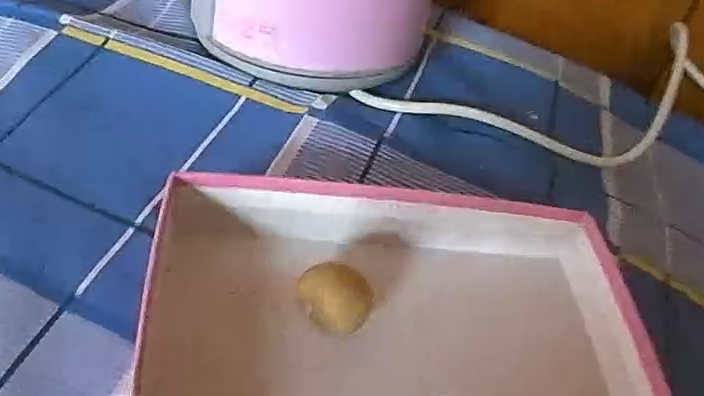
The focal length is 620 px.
**Question:** the small pale round fruit located at (x=334, y=294), width
A rough figure will do.
**Answer:** ~1 inch.

**Question:** What's the distance from my viewpoint to the small pale round fruit located at (x=334, y=294)? A rough figure will do.
**Answer:** ~9 inches.

